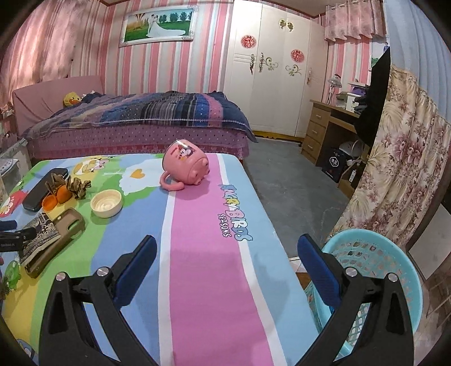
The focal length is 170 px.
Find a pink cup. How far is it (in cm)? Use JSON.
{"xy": [185, 171], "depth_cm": 30.4}
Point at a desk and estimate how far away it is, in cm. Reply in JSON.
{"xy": [324, 126], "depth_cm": 163.4}
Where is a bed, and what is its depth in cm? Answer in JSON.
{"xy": [141, 118], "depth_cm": 93.1}
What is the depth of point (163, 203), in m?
0.283
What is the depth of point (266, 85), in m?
2.104
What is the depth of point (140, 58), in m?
2.090
